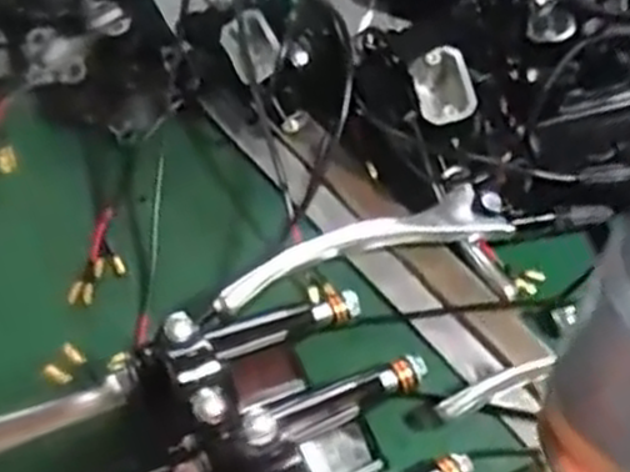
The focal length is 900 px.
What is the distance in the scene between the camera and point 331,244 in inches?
16.11

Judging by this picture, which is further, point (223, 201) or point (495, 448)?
point (223, 201)

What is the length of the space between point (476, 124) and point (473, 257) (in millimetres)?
70

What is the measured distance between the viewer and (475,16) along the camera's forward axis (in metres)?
0.420

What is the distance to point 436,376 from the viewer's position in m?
0.397

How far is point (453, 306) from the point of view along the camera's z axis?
0.416 metres

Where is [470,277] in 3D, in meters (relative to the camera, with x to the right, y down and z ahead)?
(0.074, 0.020, 0.422)

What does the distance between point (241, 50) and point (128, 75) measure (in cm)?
6.6

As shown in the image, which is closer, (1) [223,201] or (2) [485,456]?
(2) [485,456]

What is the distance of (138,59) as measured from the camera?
1.615 ft

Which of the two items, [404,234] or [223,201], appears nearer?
[404,234]

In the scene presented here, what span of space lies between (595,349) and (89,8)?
427mm

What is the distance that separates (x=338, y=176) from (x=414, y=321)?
0.304 feet

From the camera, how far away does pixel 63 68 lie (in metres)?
0.497

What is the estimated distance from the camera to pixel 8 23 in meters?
0.521

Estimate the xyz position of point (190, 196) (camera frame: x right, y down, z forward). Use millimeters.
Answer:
(-64, -20, 472)

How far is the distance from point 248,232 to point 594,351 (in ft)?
1.035

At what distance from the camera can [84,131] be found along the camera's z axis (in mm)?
486

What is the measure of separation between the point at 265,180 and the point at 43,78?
135mm

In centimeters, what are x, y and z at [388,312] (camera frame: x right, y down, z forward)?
(3.5, 3.6, 42.3)

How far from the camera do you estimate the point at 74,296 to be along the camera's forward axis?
1.433 feet
